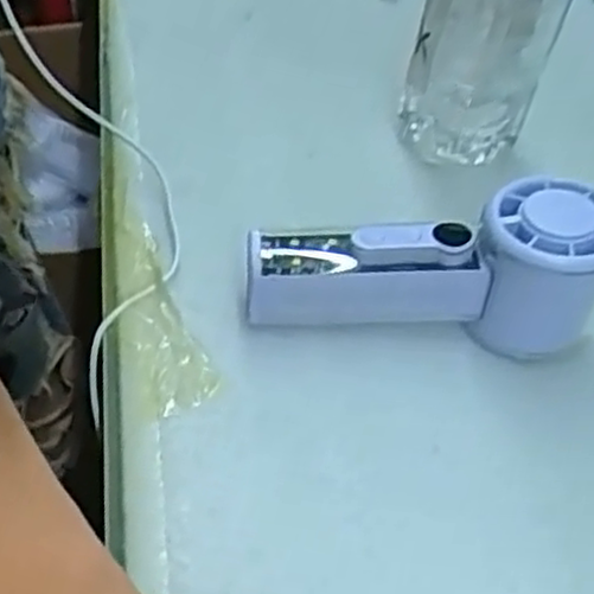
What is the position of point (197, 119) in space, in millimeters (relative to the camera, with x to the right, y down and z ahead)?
(-94, -160, 814)

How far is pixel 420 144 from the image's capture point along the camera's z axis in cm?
49.6

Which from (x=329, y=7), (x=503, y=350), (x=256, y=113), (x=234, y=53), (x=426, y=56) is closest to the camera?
(x=503, y=350)

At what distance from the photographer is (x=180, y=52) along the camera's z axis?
74.4 centimetres

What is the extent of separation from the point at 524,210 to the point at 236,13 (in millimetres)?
378

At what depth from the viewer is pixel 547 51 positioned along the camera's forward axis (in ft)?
1.513

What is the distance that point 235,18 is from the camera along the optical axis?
67.8 centimetres

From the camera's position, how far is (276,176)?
86.2 cm

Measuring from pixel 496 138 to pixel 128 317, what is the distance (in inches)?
8.75

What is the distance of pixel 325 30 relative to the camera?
68.8cm

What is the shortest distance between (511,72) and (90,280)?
1.711 feet

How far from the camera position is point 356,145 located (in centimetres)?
80.8

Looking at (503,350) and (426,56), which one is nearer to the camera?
(503,350)

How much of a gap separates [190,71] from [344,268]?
447 mm

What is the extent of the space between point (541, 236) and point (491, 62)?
5.69 inches

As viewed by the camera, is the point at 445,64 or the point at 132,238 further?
the point at 445,64

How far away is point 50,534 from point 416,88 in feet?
1.083

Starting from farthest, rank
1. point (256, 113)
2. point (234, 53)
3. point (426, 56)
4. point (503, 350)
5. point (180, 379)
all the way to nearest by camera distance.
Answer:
point (256, 113) > point (234, 53) > point (426, 56) > point (503, 350) > point (180, 379)

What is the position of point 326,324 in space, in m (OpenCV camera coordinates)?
(0.013, 0.013, 0.385)

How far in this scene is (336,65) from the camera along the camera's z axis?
728 mm

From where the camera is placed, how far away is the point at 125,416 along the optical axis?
34.2cm

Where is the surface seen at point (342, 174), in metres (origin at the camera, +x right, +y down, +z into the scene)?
(0.039, -0.111, 0.842)

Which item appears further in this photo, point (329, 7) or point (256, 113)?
point (256, 113)
